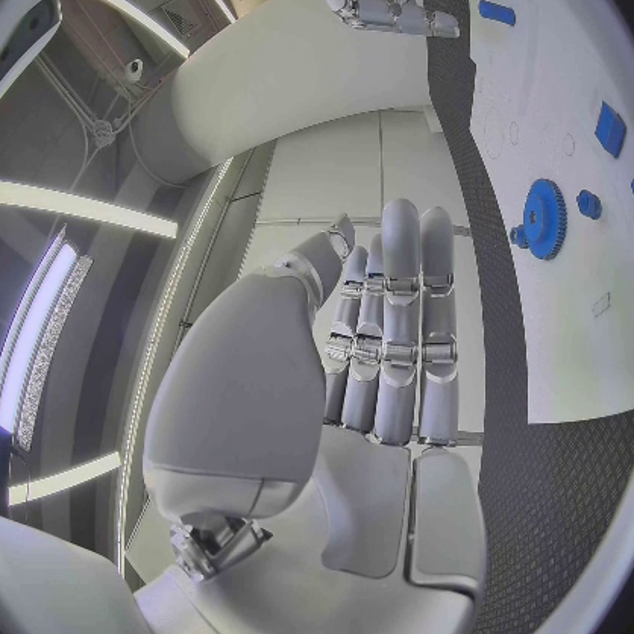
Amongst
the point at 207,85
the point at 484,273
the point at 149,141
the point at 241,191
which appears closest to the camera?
the point at 484,273

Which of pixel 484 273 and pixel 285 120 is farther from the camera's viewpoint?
pixel 285 120

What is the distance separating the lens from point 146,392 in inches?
47.52

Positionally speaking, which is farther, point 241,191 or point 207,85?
point 241,191

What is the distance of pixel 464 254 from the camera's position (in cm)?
94.6

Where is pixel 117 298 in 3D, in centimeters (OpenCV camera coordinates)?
(-164.9, -10.7, 121.5)

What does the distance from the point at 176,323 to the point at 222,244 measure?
26.65 inches

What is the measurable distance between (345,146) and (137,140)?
5.312 ft

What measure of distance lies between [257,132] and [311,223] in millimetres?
622

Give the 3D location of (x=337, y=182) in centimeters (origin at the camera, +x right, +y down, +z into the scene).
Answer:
(14.1, -69.5, 122.6)

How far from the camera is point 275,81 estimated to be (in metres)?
0.816

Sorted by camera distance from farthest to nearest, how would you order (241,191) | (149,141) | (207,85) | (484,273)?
1. (241,191)
2. (149,141)
3. (207,85)
4. (484,273)

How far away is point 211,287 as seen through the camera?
1.576 metres

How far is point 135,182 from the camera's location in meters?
1.136

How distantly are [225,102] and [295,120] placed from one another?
1.454 ft

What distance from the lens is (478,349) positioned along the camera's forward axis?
0.854 m

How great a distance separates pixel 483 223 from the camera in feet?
0.892

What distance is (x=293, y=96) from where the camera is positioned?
2.941 feet

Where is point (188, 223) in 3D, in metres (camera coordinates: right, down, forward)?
(-0.991, -0.578, 1.344)

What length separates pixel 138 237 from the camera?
1.338 metres

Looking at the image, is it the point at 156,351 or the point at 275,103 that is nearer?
the point at 275,103

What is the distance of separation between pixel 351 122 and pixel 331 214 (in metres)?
0.730

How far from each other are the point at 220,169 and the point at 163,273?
852 mm
